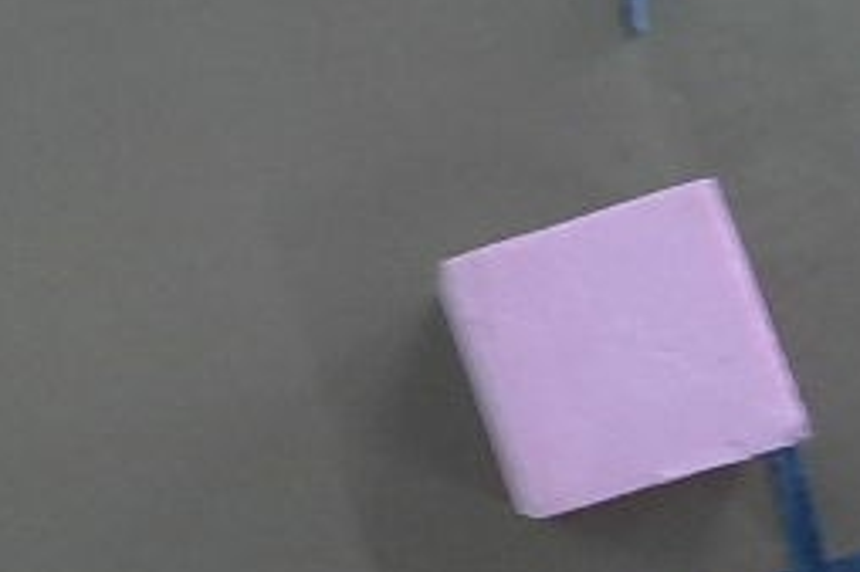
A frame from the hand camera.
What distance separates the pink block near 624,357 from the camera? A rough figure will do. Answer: 0.34 meters
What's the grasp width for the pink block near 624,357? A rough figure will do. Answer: 0.06 meters
